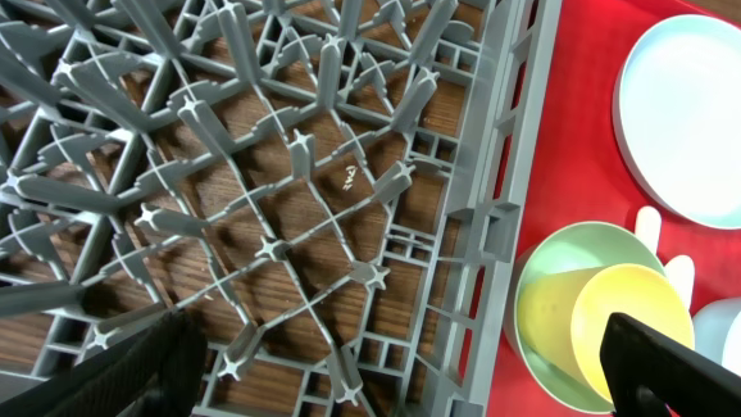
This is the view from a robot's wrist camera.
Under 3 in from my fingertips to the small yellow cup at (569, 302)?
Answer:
no
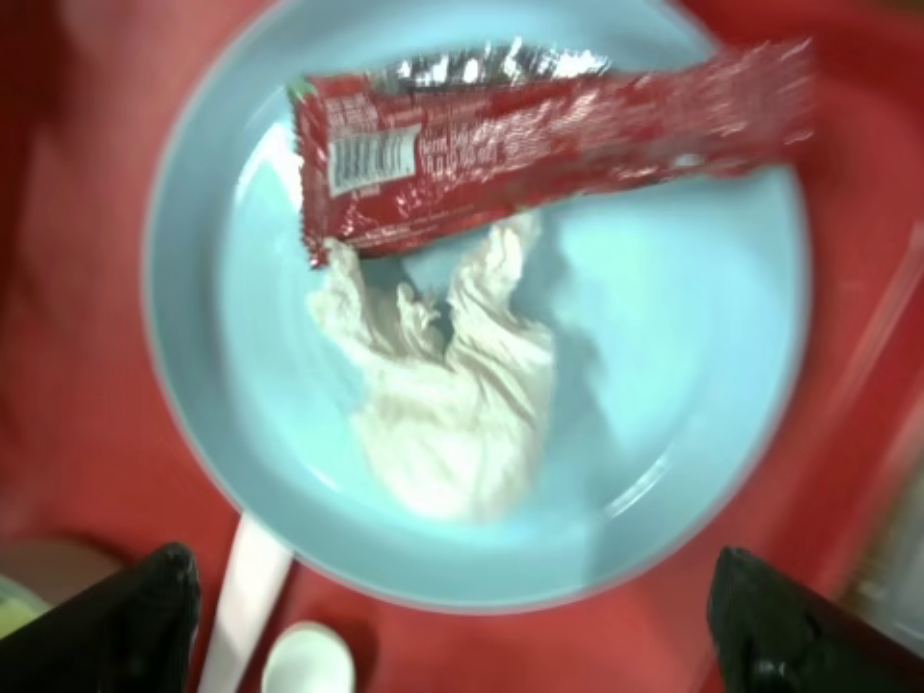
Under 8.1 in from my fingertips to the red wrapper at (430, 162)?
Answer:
yes
